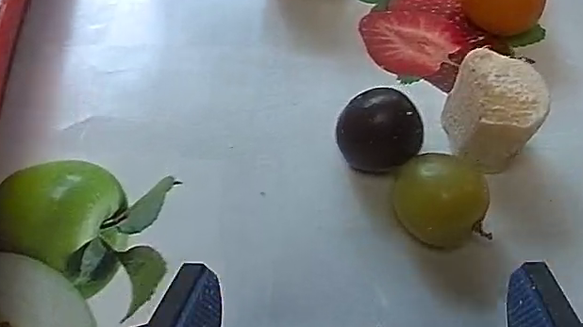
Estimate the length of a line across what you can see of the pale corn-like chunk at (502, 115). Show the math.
Real span ~ 2.9 cm
Edges: (452, 90), (535, 131)
Span in the image = sqrt((535 - 452)**2 + (131 - 90)**2) = 93 px
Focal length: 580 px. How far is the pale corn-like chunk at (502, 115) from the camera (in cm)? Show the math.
Depth = focal length * real span / span in the image = 580 * 2.9 / 93 = 18.1 cm
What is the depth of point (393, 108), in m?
0.168
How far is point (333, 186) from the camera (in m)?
0.179
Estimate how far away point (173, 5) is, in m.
0.217
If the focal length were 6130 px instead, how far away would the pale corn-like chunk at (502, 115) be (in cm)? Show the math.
Depth = focal length * real span / span in the image = 6130 * 2.9 / 93 = 191.2 cm
